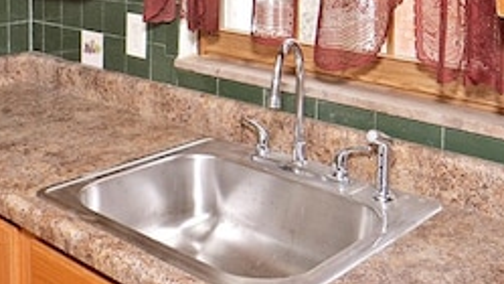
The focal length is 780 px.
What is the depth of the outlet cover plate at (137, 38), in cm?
217.8
